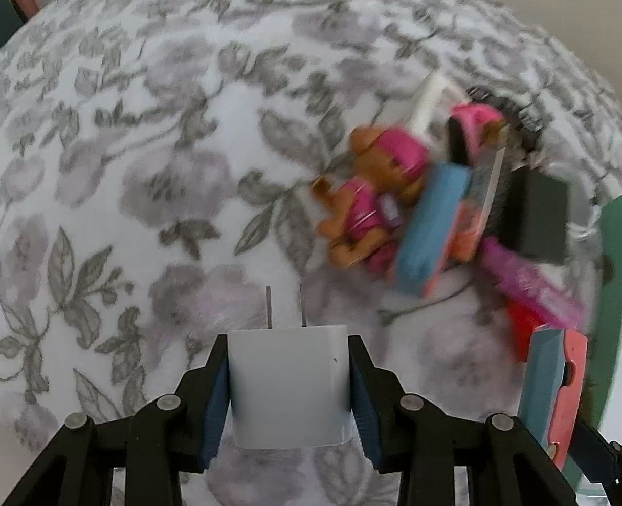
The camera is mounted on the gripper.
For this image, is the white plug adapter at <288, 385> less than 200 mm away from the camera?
yes
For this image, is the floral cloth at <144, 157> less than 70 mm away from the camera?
no
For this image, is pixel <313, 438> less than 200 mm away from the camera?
yes
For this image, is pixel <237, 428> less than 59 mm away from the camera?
no
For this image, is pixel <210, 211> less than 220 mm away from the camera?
yes
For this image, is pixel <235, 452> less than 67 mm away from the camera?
no
